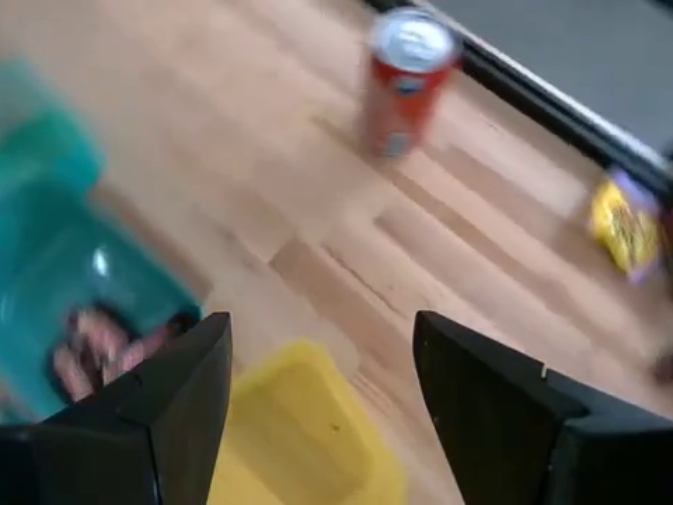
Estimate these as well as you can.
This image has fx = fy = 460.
the orange can fingertip range - 279 mm
camera-to-yellow bin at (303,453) distance - 365 mm
the yellow bin height off gripper centerline, wrist view - Down 224 mm
